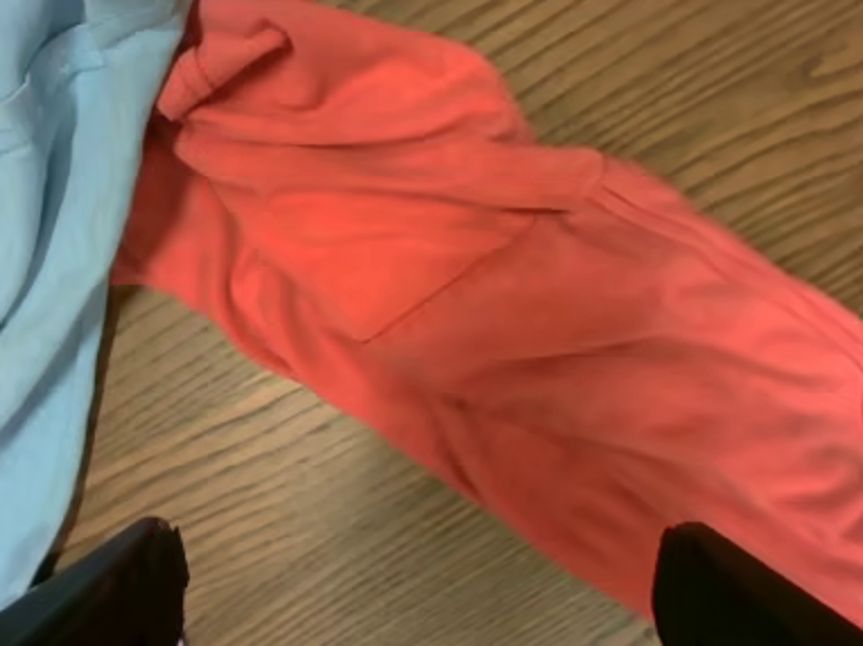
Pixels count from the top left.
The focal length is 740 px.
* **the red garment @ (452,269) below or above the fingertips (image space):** above
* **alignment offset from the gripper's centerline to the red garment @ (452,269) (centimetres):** right by 1, down by 4
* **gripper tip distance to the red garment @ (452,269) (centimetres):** 21
